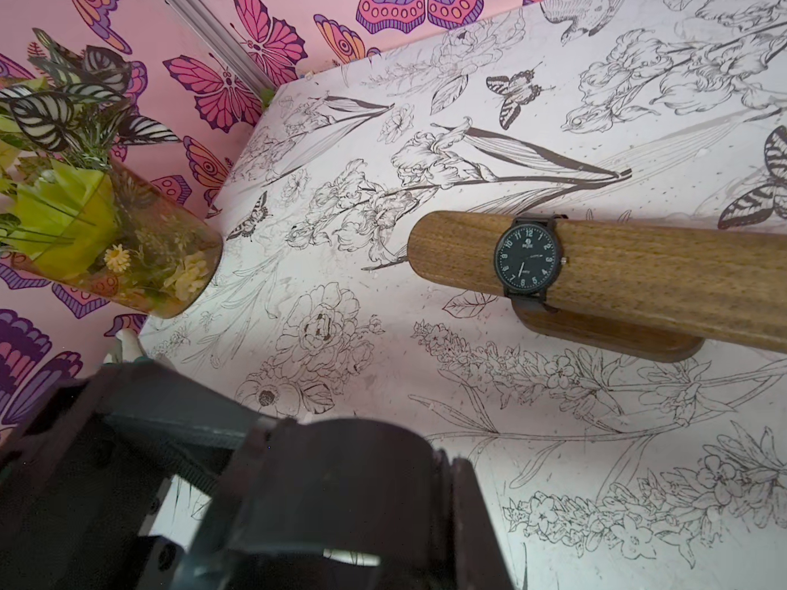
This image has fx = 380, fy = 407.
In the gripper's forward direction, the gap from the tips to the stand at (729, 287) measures 94 mm.
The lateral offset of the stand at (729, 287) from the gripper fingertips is 134 mm right.
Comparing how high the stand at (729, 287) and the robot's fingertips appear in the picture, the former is higher.
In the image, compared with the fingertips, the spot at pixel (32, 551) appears lower.
